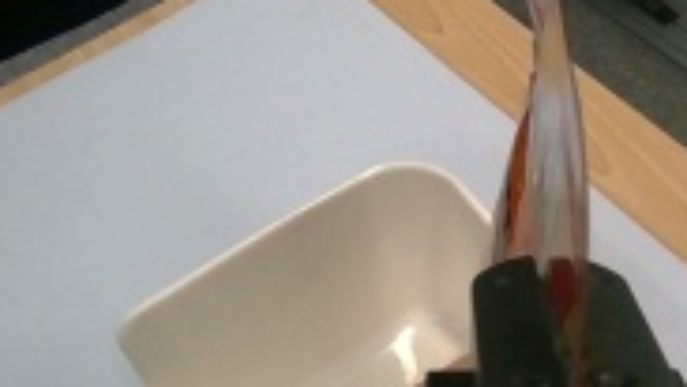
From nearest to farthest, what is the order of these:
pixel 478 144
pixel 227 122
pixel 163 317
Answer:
pixel 163 317 → pixel 478 144 → pixel 227 122

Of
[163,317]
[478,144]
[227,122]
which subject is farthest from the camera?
[227,122]

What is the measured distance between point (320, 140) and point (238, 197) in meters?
0.051

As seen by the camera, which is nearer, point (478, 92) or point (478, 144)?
point (478, 144)

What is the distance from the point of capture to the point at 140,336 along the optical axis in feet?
0.910

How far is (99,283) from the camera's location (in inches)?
15.75

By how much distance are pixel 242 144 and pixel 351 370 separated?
0.151 metres

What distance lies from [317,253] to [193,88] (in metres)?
0.206

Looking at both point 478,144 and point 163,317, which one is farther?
point 478,144

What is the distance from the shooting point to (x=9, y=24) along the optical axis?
1.307 m

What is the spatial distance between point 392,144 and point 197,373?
17.0cm

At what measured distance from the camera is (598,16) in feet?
4.404

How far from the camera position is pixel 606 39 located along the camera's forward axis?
1.308 meters

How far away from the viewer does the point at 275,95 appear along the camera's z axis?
0.458m

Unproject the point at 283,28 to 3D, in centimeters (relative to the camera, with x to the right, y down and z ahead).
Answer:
(-3.2, -9.4, 49.2)

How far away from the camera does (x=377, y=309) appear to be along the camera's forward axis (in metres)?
0.331

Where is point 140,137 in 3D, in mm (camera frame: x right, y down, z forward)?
(-104, -28, 458)

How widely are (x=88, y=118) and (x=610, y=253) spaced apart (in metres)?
0.289

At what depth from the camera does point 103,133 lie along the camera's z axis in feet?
1.523

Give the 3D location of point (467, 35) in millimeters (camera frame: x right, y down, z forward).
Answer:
(74, -92, 487)

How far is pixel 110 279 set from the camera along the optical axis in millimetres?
400

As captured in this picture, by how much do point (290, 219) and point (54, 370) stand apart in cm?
15.9

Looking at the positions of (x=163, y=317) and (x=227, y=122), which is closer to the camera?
(x=163, y=317)
